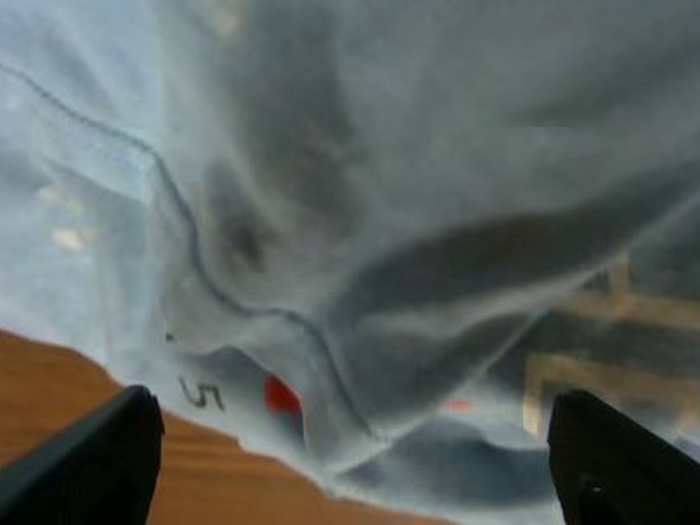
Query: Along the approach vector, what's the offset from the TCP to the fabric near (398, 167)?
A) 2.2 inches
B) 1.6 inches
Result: B) 1.6 inches
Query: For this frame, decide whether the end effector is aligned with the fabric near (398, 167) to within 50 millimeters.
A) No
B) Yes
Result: B) Yes
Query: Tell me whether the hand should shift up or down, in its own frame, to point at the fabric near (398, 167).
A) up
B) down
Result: A) up
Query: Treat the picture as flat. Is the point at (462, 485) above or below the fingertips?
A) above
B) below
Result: B) below
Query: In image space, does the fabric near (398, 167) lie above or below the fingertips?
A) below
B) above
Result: B) above
